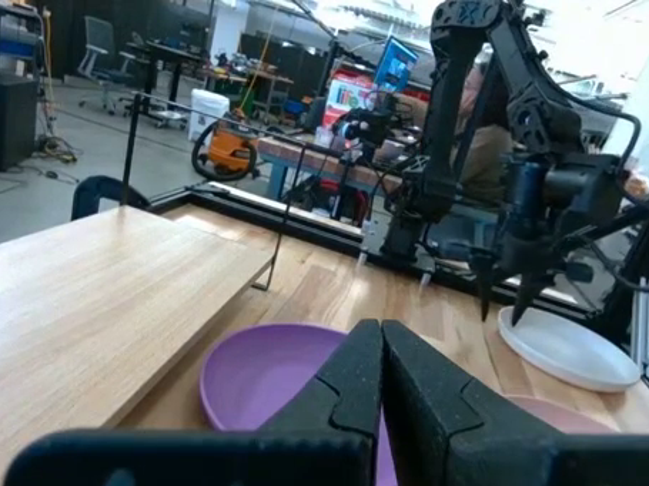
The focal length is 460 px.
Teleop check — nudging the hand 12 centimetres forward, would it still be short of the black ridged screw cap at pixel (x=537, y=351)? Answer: Not in the image
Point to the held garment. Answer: No held garment in view
